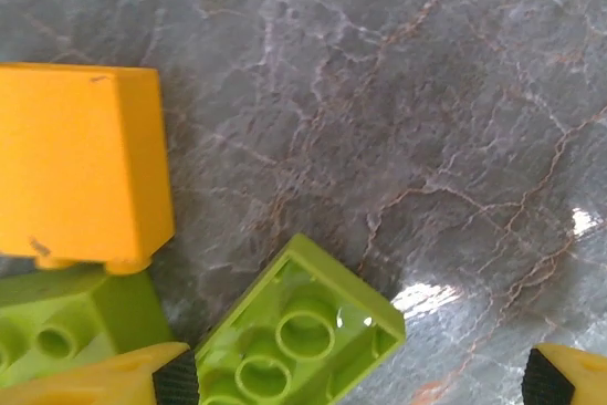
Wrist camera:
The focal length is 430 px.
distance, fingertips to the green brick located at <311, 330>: 1.4cm
